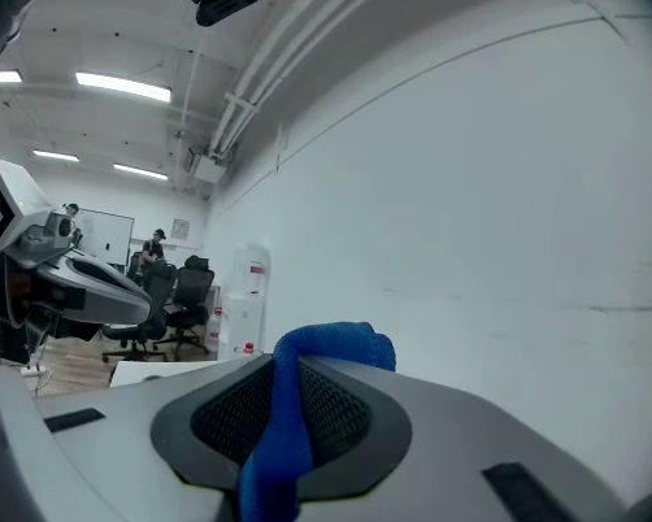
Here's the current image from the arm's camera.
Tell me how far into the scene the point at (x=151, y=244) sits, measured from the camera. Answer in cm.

Approximately 266.5 centimeters.

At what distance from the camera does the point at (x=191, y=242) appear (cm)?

Approximately 514.3 centimeters.

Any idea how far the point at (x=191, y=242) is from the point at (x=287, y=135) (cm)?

Approximately 502.3 centimeters.

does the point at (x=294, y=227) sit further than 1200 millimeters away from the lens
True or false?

True.

